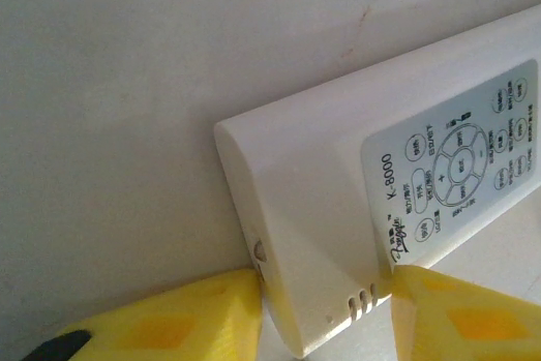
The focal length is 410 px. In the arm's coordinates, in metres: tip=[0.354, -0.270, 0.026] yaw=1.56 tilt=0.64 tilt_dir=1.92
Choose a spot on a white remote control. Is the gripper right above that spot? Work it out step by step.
White remote control: pixel (325, 197)
Where the gripper would land: (322, 285)
Error right in the image ≈ -0.005 m
Error up in the image ≈ 0.027 m
Image right, in the arm's axes = (cos(yaw), sin(yaw)) = (cos(1.56), sin(1.56)) = (0.011, 1.000)
Image up, in the arm's axes = (-sin(yaw), cos(yaw)) = (-1.000, 0.011)
Move = error right × image right + error up × image up = -0.005 × (0.011, 1.000) + 0.027 × (-1.000, 0.011) = (-0.027, -0.005) m
New position = tip + move = (0.354, -0.270) + (-0.027, -0.005) = (0.327, -0.275) m
Distance to move = √((-0.027)² + (-0.005)²) = 0.027 m
Lined up (within 0.02 m)? 0.027 ≥ 0.02, so no
